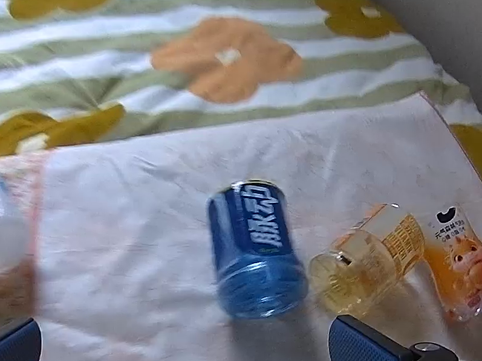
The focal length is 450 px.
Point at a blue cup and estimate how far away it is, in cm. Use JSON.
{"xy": [256, 241], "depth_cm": 30.3}
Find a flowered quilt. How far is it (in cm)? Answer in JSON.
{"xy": [72, 53], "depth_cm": 84.1}
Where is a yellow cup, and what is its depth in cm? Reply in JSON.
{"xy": [369, 259], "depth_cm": 30.1}
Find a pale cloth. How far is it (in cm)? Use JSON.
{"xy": [133, 282], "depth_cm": 35.2}
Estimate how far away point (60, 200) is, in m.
0.400
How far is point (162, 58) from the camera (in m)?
0.832
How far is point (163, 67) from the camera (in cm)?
81.5
